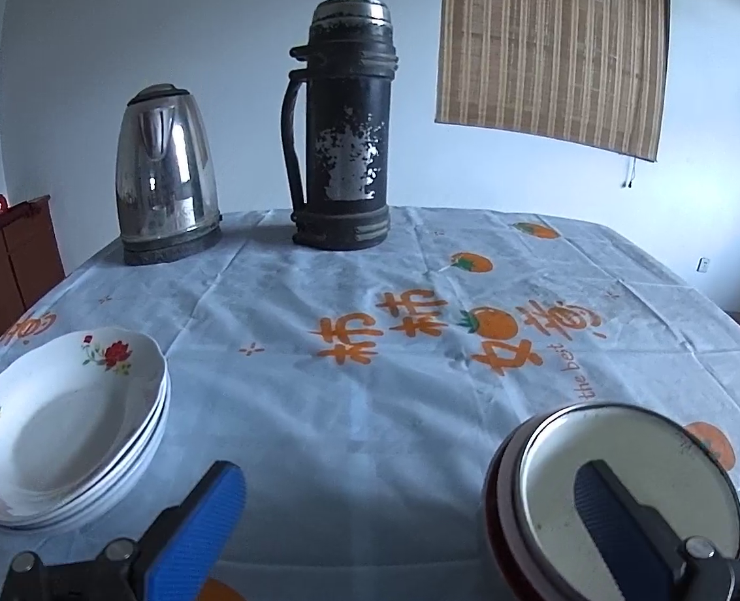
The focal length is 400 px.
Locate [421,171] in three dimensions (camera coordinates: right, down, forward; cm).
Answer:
(22.5, -59.6, 175.6)

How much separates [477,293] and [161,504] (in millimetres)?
346

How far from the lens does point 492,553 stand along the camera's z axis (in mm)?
107

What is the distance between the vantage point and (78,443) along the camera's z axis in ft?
0.639

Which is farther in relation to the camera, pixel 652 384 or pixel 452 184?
pixel 452 184

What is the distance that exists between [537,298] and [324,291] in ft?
0.740

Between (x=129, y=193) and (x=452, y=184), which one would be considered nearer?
(x=129, y=193)

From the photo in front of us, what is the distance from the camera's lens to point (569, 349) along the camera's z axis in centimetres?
31.7

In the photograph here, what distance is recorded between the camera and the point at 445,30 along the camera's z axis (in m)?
1.459

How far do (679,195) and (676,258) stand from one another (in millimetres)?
392

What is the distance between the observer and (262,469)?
0.685ft

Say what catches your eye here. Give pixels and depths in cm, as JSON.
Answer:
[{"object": "orange-print tablecloth", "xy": [368, 400], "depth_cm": 26.2}]

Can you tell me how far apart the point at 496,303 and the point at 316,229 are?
252 millimetres

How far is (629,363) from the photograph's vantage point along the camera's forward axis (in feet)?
0.978

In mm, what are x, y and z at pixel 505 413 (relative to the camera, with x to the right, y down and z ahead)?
(91, 75, 250)

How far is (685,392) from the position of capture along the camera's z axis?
260 millimetres

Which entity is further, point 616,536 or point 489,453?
point 489,453

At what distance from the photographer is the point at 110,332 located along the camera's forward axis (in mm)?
262
